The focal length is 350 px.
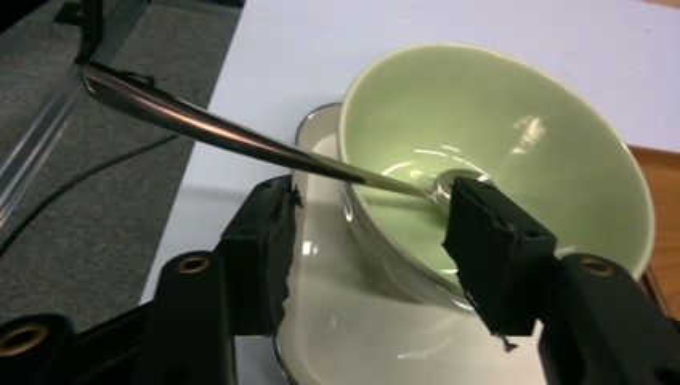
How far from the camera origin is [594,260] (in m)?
0.07

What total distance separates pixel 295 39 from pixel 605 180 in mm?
203

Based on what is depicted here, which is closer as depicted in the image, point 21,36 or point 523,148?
point 523,148

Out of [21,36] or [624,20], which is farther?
[21,36]

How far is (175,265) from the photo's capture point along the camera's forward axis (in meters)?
0.07

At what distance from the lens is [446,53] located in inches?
6.22

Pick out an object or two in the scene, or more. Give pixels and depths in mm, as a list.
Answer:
- bowl (514, 135): 176 mm
- plate (337, 321): 151 mm
- spoon (209, 124): 70 mm

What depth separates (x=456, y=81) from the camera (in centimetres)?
16.6

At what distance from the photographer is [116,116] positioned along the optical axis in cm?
92.2

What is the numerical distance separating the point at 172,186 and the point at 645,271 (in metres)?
0.88

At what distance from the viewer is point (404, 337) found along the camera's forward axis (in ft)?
0.50

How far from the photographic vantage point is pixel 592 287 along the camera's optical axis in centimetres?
6.3

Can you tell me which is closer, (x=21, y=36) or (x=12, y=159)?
(x=12, y=159)

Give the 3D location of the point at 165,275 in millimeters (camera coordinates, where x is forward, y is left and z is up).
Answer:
(66, 33, -16)

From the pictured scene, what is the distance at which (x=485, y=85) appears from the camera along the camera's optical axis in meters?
0.17

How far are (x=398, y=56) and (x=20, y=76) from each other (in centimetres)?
121.7

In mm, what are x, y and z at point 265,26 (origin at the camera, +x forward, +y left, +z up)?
(247, 53, 119)

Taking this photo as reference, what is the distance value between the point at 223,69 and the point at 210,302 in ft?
0.64
